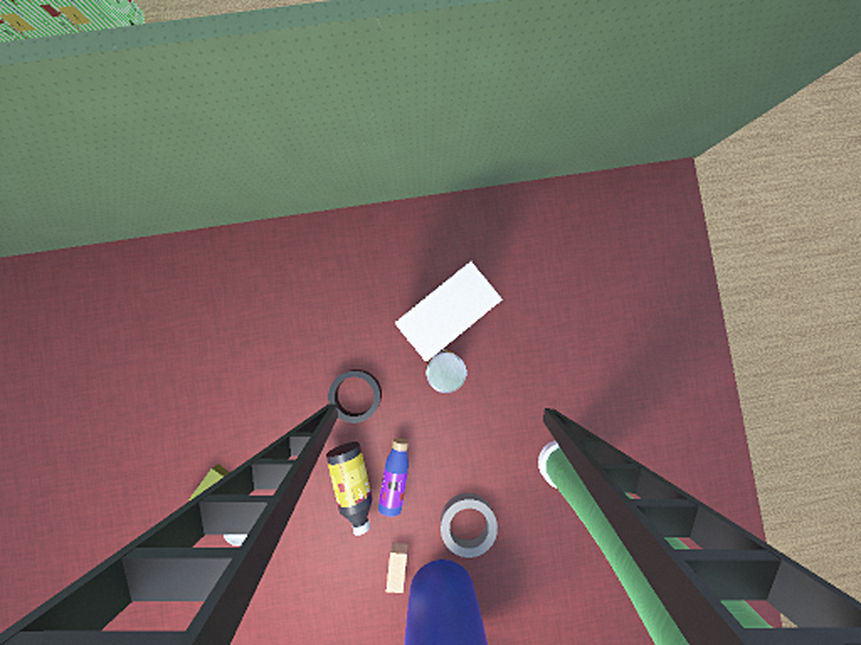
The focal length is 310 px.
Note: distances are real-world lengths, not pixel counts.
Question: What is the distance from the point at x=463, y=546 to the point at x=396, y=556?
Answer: 12.9 centimetres

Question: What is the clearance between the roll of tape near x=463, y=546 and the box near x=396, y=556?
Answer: 7.2 centimetres

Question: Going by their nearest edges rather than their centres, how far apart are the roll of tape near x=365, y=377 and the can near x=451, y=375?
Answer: 9.8 centimetres

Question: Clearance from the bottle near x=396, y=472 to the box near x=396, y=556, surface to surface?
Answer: 7.5 centimetres

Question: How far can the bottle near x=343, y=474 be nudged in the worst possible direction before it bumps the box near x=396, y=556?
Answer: 6.2 centimetres

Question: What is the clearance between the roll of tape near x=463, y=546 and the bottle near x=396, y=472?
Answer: 8.0 centimetres

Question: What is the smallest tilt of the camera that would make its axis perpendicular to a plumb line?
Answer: 88°

